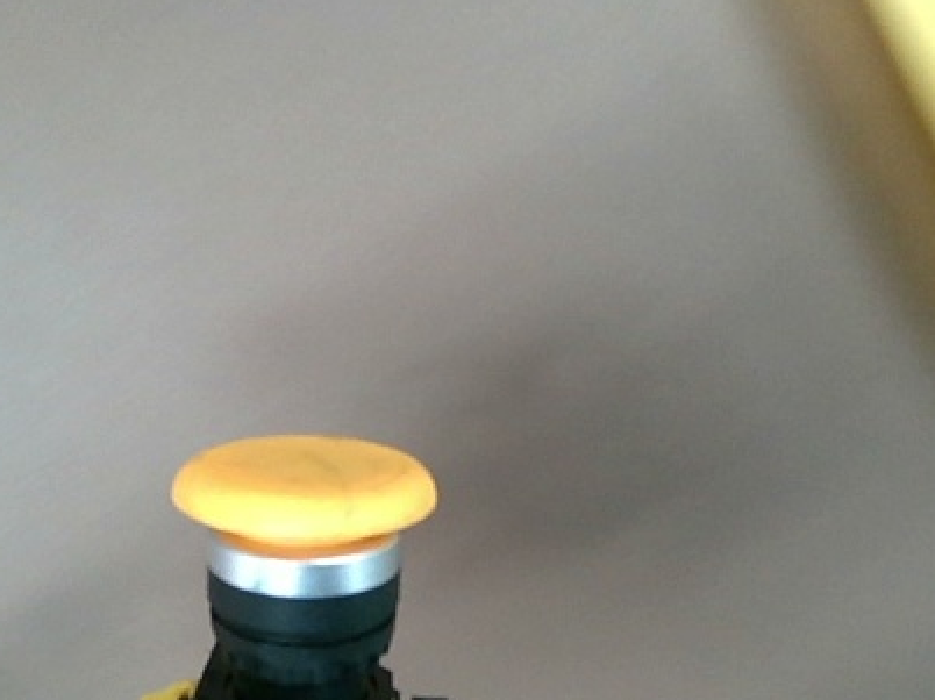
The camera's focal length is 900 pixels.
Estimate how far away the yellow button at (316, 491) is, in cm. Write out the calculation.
Physical span ≈ 3.9 cm
Edges: (173, 491), (436, 491)
Span in pixels = 436 − 173 = 263 px
Depth = focal length × physical span ÷ span in pixels = 900 × 3.9 ÷ 263 = 13.3 cm
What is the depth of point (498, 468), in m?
0.287
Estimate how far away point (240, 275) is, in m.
0.272
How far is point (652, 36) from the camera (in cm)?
27.1
